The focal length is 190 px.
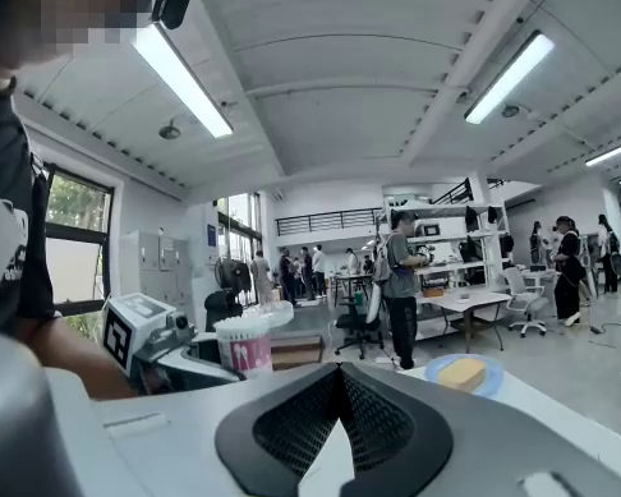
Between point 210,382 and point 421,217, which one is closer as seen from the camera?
point 210,382

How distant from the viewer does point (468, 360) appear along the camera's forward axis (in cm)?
42.0

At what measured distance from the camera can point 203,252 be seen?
378.9 cm

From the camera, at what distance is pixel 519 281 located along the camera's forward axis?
1.721 meters

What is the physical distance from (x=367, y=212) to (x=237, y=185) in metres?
3.343

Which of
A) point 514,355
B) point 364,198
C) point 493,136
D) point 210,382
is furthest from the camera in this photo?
point 364,198

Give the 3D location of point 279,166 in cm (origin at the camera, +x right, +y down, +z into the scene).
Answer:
(-46.5, -116.9, 271.9)

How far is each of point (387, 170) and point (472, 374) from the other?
3069 mm

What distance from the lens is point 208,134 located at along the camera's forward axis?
209.2cm

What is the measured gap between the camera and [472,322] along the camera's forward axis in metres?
1.721

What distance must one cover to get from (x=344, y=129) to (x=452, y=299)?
246.8cm

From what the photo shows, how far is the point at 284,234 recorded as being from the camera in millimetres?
5309

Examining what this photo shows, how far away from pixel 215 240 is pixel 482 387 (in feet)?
15.535

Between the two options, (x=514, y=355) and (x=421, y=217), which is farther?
(x=421, y=217)

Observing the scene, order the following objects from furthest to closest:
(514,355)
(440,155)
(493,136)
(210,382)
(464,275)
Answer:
(464,275) → (440,155) → (493,136) → (514,355) → (210,382)

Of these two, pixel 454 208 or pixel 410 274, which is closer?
pixel 410 274

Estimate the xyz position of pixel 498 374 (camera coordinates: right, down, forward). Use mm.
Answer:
(533, 361, 322)

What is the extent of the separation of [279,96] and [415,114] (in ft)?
5.150

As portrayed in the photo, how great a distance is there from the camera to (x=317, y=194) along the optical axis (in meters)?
5.196

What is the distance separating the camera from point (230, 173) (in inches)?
120.17

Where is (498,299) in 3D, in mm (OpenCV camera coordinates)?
(1889, 484, 1345)

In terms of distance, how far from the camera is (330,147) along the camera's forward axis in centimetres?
264.2

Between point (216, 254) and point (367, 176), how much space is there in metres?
3.484
